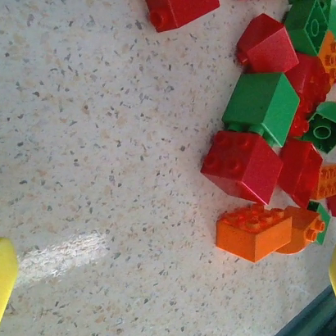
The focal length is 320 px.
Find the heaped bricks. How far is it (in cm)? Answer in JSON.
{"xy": [266, 106], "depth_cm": 19.5}
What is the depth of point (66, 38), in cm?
13.7
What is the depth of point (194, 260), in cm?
20.9
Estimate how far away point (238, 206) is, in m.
0.237
